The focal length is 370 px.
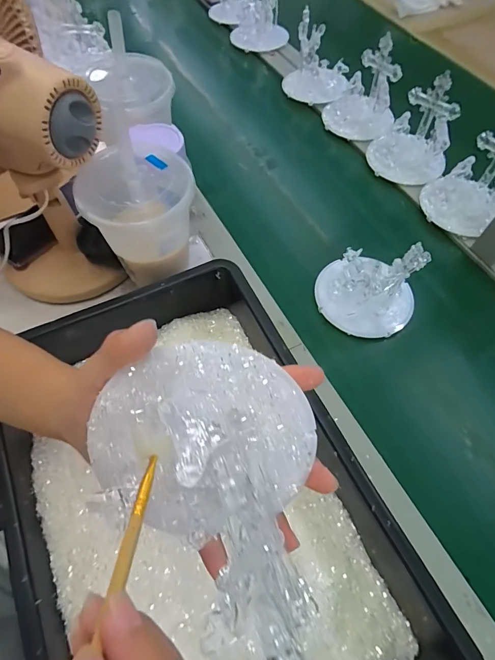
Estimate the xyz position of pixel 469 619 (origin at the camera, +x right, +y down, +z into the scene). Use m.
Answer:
(0.198, 0.258, 0.330)

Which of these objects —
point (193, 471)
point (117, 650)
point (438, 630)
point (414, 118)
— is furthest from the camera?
point (414, 118)

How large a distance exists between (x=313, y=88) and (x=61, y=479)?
767 mm

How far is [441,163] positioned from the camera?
2.027ft

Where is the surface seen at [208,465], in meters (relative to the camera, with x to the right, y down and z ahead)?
(-0.023, 0.077, 0.211)

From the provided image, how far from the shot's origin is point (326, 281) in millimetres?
509

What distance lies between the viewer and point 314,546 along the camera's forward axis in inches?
12.70

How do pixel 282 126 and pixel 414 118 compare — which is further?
pixel 282 126

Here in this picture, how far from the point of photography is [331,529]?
334 millimetres

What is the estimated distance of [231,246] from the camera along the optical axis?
566 millimetres

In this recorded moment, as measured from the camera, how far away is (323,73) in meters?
0.724

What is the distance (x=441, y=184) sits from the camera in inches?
23.29

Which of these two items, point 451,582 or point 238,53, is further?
point 238,53

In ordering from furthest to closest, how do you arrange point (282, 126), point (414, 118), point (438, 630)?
point (282, 126), point (414, 118), point (438, 630)

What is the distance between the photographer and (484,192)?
0.579 meters

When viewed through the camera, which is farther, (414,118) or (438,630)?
(414,118)

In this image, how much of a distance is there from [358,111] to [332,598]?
74.9 centimetres

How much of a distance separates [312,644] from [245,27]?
1.104m

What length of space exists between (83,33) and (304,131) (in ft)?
1.489

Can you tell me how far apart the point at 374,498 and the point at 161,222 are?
307 mm

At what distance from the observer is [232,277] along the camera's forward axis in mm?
412

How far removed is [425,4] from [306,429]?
1.175 metres

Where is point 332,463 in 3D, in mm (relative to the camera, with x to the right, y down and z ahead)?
(82, 128, 355)
